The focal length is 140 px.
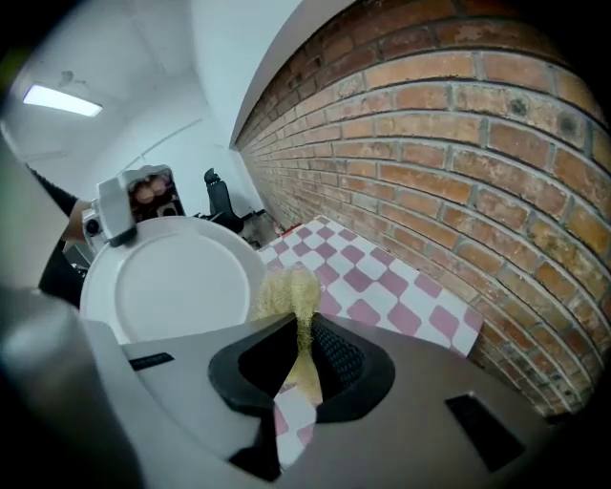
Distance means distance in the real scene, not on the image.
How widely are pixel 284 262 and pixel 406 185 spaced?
488mm

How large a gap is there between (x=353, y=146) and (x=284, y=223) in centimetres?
154.2

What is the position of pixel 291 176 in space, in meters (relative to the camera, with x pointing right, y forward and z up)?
(-0.083, 0.883, 0.422)

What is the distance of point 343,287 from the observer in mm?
425

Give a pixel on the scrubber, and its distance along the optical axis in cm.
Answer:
[285,294], 11.4 cm

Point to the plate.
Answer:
(161,286)

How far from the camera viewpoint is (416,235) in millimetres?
339

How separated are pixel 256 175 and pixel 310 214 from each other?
1429 millimetres

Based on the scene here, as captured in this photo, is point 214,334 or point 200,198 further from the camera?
point 200,198

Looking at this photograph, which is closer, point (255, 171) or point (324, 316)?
point (324, 316)

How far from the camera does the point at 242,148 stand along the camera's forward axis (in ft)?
6.035

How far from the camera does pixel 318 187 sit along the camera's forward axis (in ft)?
2.225

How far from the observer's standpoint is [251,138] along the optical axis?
1193 mm

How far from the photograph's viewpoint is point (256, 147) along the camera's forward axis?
120.8cm

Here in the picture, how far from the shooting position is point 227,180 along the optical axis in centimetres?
238.8

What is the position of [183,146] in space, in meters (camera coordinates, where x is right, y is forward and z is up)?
(-2.043, 1.744, 1.609)

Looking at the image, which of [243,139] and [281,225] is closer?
[243,139]

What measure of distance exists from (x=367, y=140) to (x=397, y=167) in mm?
112

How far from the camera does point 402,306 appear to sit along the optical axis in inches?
12.84
